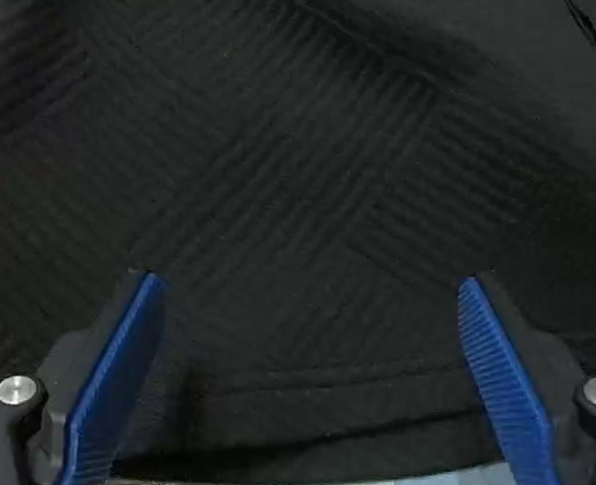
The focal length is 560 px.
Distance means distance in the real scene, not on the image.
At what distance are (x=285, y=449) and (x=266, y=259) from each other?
0.204 ft

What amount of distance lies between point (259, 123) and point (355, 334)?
8.4cm

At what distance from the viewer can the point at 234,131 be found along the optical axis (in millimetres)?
201

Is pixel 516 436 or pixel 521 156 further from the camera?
pixel 521 156

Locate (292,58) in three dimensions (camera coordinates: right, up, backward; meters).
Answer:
(-0.003, 0.074, -0.221)

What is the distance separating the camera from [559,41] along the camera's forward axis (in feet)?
1.027

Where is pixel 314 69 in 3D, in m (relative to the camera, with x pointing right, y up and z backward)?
(0.007, 0.070, -0.222)

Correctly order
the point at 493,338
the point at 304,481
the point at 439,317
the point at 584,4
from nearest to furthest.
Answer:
the point at 493,338, the point at 304,481, the point at 439,317, the point at 584,4

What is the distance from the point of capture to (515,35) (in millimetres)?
300

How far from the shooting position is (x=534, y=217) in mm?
214

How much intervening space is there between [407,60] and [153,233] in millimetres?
129

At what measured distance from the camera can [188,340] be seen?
0.165 meters

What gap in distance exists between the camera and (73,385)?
8.0 centimetres

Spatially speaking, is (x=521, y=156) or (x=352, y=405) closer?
(x=352, y=405)

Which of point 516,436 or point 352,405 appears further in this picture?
point 352,405

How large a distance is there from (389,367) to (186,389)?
0.207 feet

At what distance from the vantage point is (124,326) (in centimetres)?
9.6

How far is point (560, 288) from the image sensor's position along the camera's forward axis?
0.678 feet

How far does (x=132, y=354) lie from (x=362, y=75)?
165 millimetres

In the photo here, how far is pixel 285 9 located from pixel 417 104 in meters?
0.069

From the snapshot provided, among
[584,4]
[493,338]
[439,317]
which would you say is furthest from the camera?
[584,4]

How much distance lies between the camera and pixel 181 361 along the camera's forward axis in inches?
6.33

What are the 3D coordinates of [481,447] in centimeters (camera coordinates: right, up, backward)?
(6.0, -7.1, -17.4)
